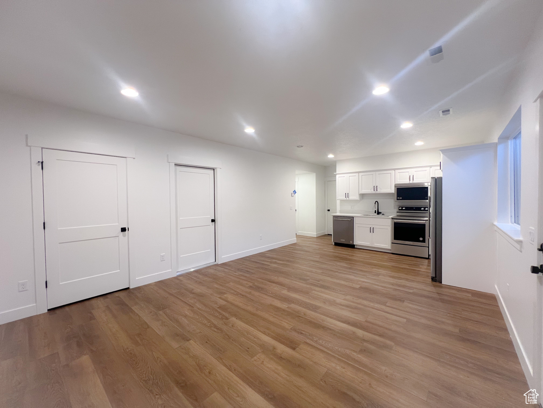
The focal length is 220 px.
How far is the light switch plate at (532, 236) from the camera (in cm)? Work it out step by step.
Endpoints: (531, 227), (531, 243)
Physical size ≈ 12.4 cm
Apparent size = 243 - 227 = 16 px
Distance from the camera = focal length * physical size / apparent size = 220 * 12.4 / 16 = 170.5 cm
